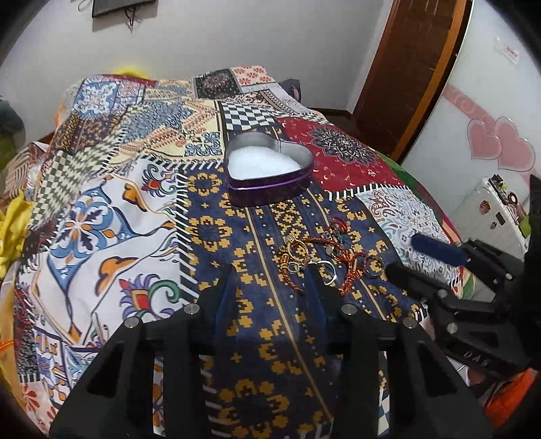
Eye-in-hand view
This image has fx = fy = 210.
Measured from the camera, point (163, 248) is 14 centimetres away.
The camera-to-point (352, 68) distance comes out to 151 centimetres.
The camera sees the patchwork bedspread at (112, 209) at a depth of 14 centimetres.
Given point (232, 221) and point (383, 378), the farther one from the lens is point (232, 221).
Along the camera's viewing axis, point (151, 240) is 14 centimetres out.
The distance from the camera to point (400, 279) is 13 centimetres.
